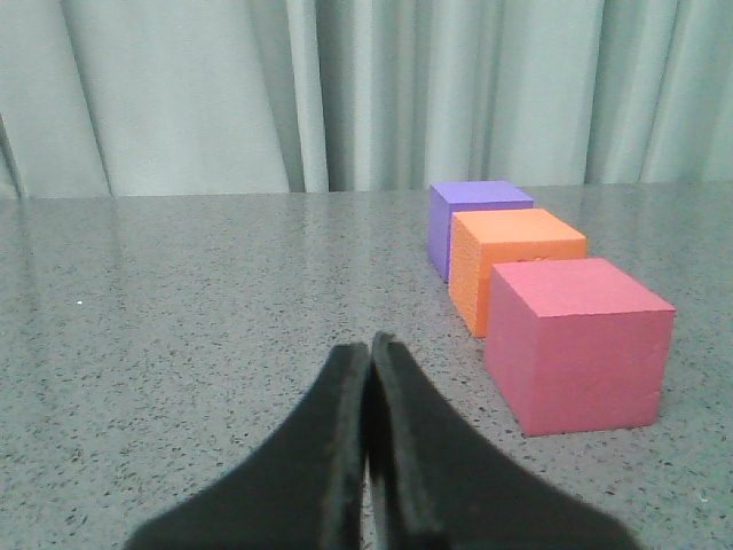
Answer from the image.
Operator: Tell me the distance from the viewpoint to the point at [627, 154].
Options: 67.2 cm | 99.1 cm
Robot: 67.2 cm
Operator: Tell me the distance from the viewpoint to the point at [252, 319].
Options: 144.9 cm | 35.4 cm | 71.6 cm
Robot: 35.4 cm
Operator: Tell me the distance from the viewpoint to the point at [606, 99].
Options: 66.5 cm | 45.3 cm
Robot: 66.5 cm
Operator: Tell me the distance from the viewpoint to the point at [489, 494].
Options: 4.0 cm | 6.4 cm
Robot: 6.4 cm
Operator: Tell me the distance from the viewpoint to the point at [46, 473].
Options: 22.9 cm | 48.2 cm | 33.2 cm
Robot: 22.9 cm
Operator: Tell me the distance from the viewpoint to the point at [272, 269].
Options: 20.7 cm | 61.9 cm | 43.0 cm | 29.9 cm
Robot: 43.0 cm
